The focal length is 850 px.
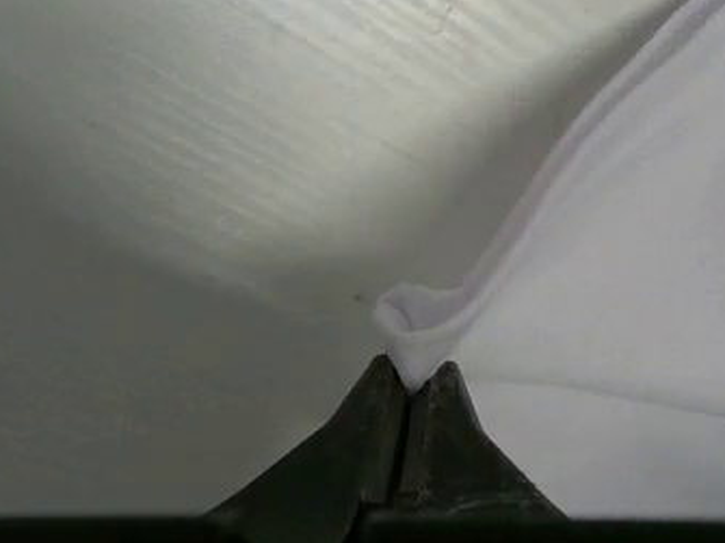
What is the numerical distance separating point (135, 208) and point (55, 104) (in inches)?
0.84

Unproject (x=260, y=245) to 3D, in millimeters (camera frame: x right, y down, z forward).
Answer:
(-19, -5, 162)

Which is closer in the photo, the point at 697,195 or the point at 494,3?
the point at 494,3

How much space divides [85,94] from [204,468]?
7.6cm

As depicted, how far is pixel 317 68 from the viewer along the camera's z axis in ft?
0.50

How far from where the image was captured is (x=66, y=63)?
14.3 cm

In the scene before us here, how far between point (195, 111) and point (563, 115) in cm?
7.1

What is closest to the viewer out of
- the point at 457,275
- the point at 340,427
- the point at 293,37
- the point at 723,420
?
the point at 340,427

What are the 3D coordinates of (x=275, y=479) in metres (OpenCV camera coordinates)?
(-0.009, 0.022, 0.092)

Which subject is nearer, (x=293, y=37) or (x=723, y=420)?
(x=293, y=37)

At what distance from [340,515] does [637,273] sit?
4.94 inches

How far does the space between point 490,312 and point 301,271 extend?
41mm

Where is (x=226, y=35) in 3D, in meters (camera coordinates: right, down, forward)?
(-0.023, -0.040, 0.148)

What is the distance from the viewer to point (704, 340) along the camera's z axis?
194mm

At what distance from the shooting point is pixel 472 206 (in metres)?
0.17

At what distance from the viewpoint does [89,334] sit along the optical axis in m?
0.16

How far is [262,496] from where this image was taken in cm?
8.7

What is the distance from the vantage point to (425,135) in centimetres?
16.2

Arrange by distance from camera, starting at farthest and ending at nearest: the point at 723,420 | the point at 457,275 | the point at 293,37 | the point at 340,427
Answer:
the point at 723,420 > the point at 457,275 > the point at 293,37 > the point at 340,427

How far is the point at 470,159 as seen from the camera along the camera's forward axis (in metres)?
0.17

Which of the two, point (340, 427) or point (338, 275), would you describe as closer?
point (340, 427)

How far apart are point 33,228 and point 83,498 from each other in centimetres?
5.5

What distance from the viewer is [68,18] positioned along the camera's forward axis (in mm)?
141
